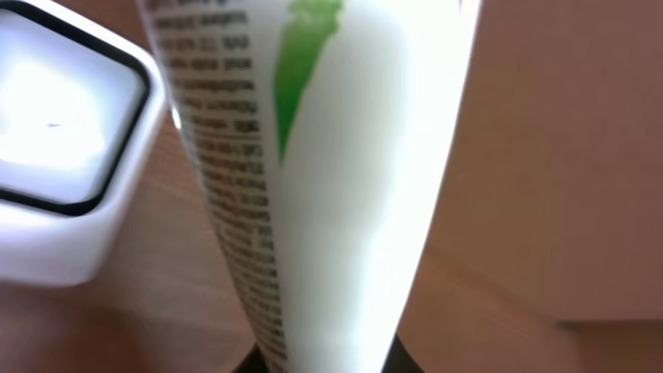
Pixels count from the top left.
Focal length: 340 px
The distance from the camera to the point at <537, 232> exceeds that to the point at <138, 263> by 14.6cm.
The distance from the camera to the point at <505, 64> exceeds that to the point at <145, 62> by 4.0cm.
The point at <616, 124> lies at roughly 23.5cm from the camera.
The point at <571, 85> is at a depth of 21.6cm.
